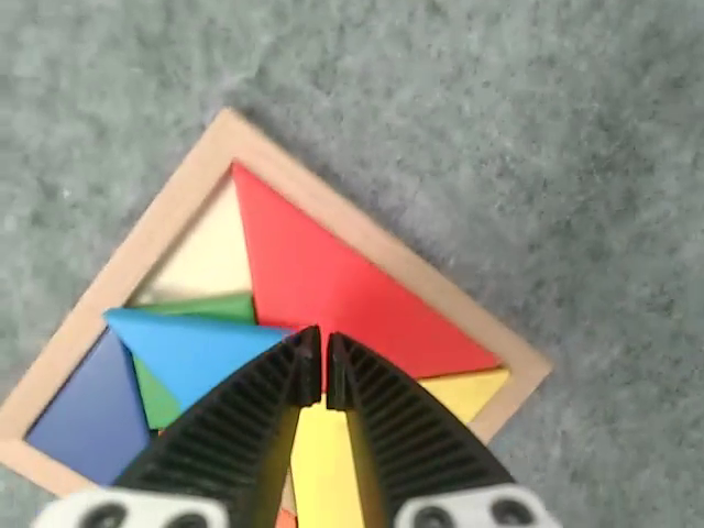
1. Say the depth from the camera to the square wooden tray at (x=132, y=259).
5.5 inches or so.
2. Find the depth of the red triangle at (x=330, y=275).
5.6 inches or so.
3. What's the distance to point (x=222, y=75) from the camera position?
5.4 inches from the camera.
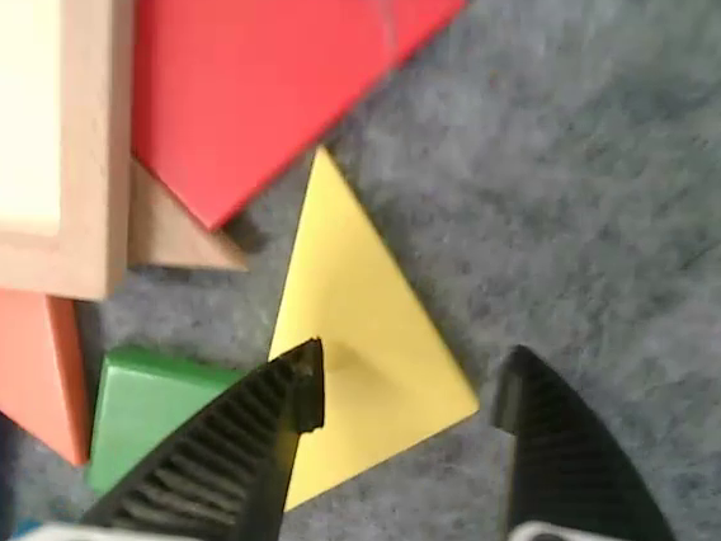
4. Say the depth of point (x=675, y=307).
5.2 inches or so.
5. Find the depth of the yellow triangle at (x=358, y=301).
5.1 inches or so.
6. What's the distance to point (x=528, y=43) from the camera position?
4.5 inches from the camera.
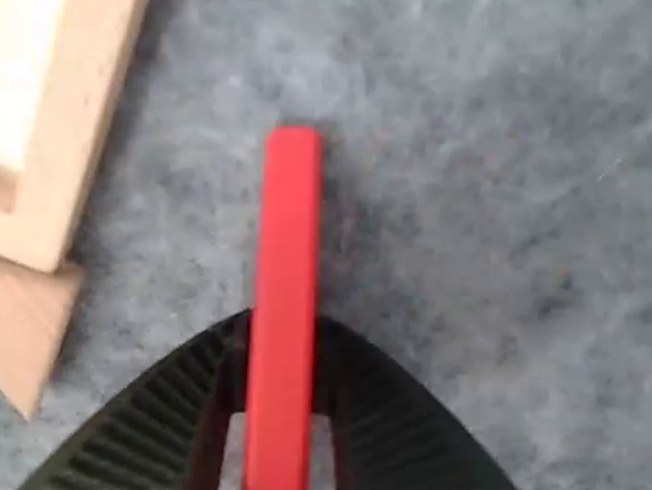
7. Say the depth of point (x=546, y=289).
4.7 inches or so.
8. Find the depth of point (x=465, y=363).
5.0 inches or so.
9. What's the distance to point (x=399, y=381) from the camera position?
4.2 inches from the camera.
